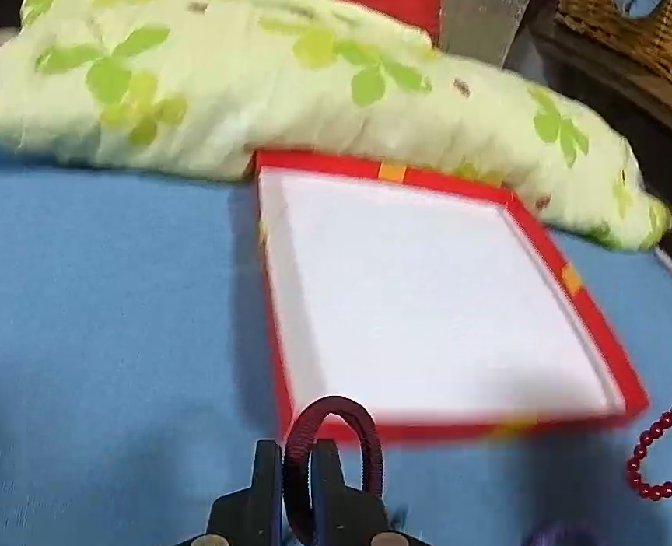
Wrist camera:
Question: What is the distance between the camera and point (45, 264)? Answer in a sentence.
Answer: Point (45, 264) lies at roughly 270 mm from the camera.

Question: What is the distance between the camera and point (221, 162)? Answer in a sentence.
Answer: Point (221, 162) lies at roughly 371 mm from the camera.

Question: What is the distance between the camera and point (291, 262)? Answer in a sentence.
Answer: Point (291, 262) lies at roughly 322 mm from the camera.

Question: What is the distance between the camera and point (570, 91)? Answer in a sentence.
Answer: Point (570, 91) lies at roughly 1051 mm from the camera.

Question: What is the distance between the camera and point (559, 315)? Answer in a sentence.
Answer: Point (559, 315) lies at roughly 370 mm from the camera.

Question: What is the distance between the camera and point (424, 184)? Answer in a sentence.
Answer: Point (424, 184) lies at roughly 447 mm from the camera.

